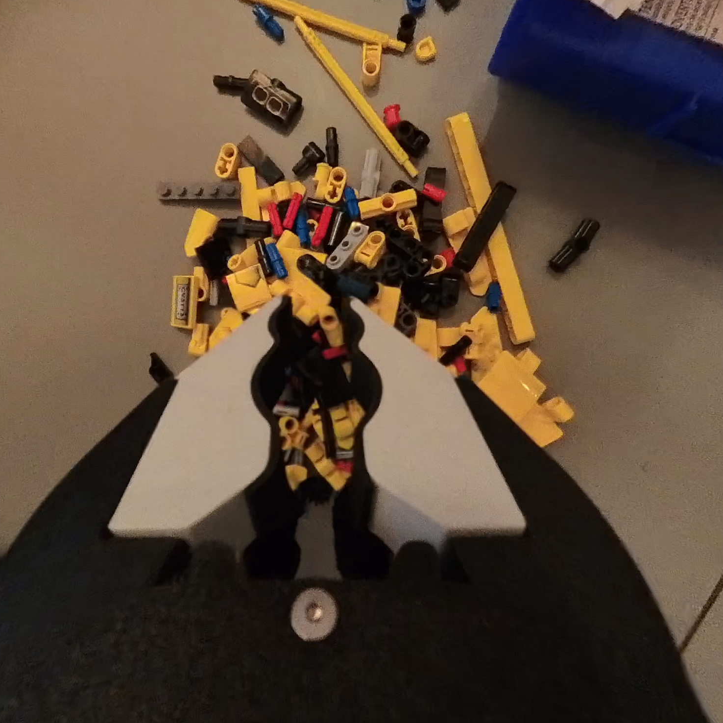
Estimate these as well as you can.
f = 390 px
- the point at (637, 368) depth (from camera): 192 millimeters
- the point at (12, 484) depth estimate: 187 millimeters
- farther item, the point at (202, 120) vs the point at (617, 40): The point at (202, 120)
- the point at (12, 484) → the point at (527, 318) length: 263 millimeters
